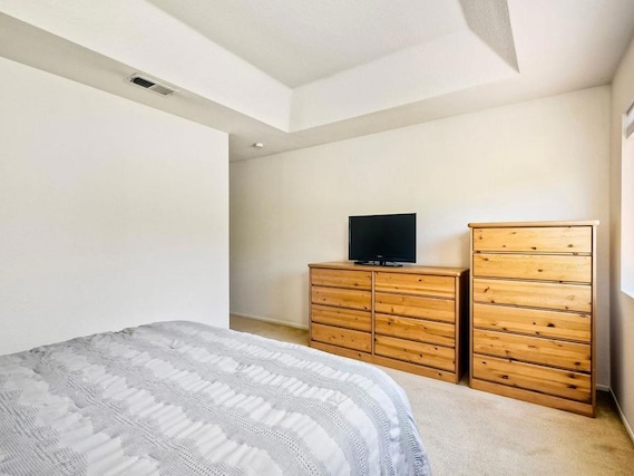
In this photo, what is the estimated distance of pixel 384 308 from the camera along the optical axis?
124 inches

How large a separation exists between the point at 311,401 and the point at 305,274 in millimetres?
3299

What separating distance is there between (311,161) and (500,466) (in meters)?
3.61

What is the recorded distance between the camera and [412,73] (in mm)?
2841

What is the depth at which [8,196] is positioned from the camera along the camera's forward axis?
7.33ft

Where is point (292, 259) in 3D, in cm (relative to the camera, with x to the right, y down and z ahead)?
(-34, 30, 454)

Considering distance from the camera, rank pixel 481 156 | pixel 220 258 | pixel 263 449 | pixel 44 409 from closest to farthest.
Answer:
pixel 263 449, pixel 44 409, pixel 481 156, pixel 220 258

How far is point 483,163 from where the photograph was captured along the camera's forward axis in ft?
10.3

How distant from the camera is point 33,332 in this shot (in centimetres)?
233

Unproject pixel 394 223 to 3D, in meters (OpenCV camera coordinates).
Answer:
(0.82, -0.15, 3.36)

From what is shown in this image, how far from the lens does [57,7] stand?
1.95 metres

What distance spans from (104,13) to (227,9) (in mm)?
801

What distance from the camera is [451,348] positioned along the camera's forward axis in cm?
279

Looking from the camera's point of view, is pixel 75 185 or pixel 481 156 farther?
pixel 481 156

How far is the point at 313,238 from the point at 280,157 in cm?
130

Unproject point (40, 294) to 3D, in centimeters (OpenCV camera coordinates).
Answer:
(-203, 42, 237)

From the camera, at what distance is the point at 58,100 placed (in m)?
2.48

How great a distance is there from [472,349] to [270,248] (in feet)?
9.84

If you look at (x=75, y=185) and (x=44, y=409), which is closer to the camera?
(x=44, y=409)

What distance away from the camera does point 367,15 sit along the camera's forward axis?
2379mm

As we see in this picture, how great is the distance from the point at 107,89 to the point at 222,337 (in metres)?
2.34

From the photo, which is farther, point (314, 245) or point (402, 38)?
point (314, 245)

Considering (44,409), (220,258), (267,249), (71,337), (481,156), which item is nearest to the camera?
(44,409)
